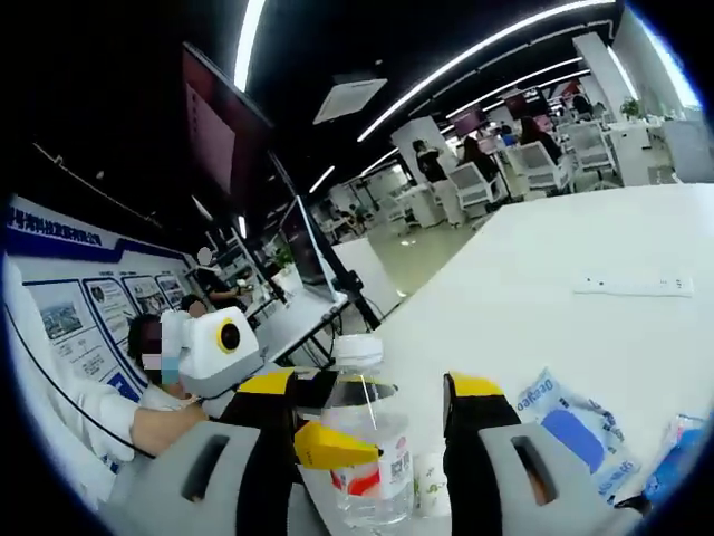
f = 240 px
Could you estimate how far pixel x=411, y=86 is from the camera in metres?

3.24

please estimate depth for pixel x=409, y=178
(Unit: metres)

4.96

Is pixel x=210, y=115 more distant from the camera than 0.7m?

No.

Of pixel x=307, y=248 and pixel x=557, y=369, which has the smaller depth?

pixel x=557, y=369

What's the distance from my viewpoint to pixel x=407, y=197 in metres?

4.23

